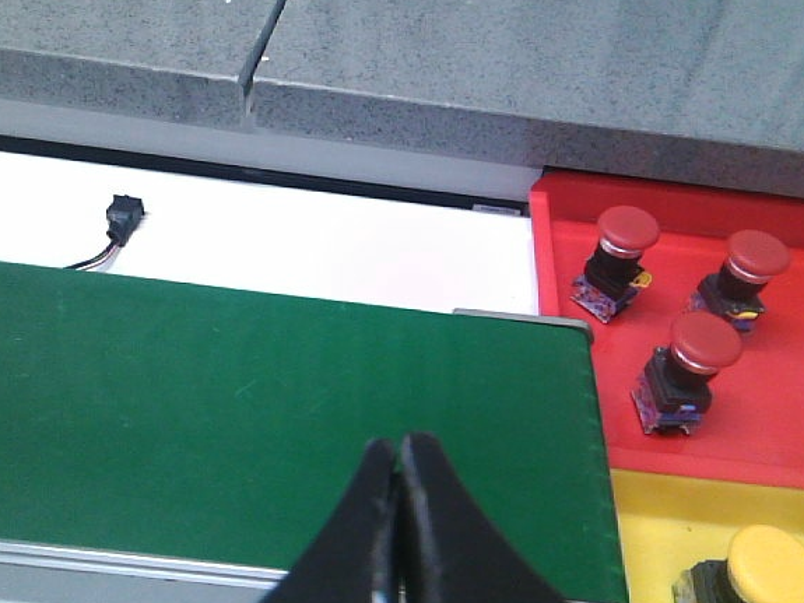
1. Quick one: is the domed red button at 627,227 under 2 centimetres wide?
no
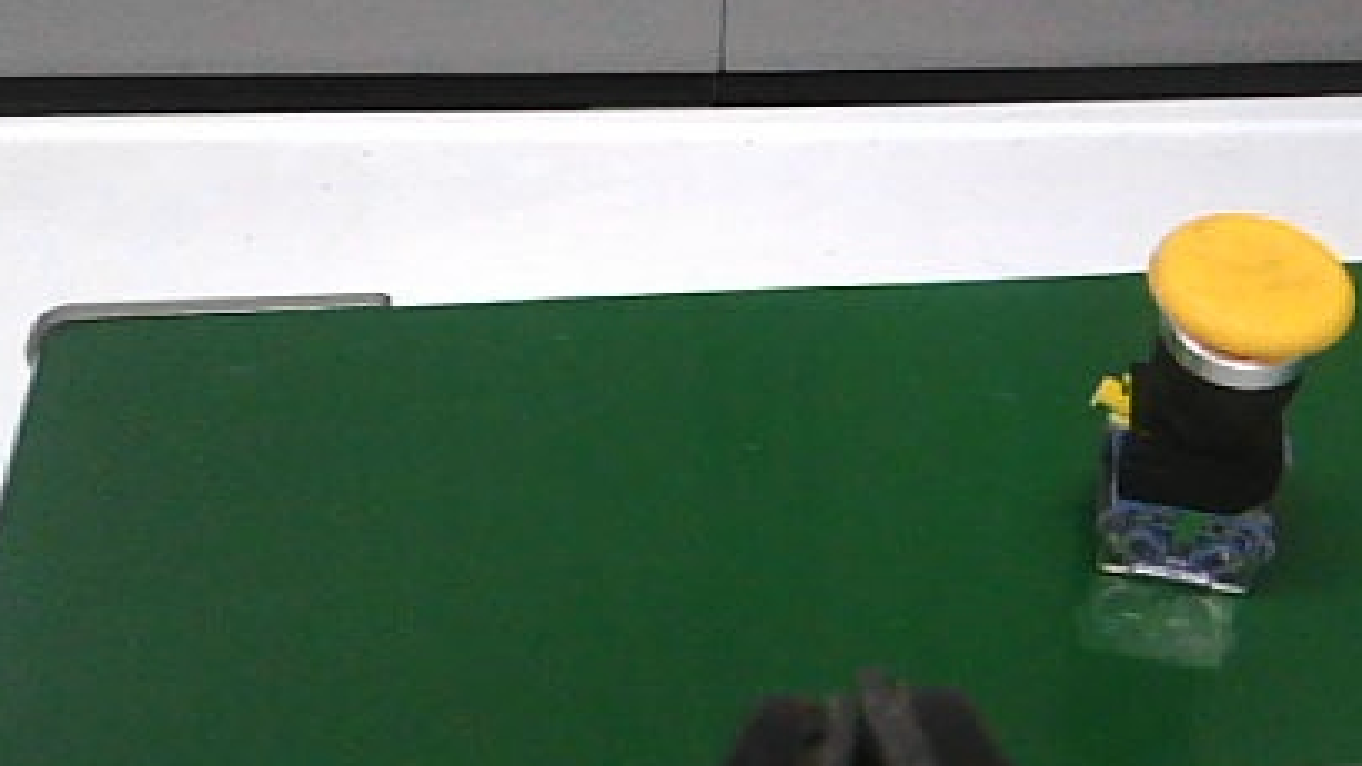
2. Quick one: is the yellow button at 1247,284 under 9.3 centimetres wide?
yes
